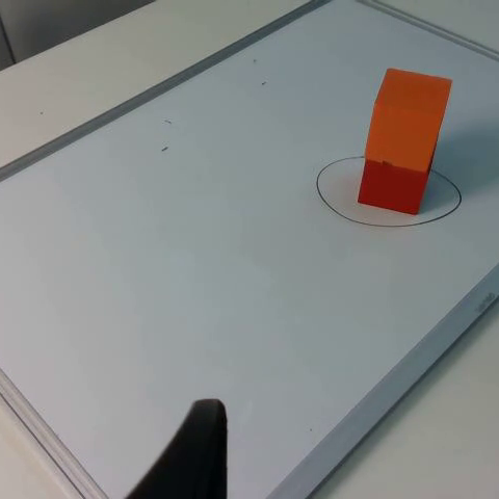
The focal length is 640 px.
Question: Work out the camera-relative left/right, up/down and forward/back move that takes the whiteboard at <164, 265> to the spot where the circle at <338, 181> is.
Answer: 5.7 inches right, then 2.9 inches up, then 2.2 inches forward

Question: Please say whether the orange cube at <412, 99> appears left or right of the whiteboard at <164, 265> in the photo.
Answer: right

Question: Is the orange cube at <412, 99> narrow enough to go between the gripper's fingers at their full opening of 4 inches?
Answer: yes

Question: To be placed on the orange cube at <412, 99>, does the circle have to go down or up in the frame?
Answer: up

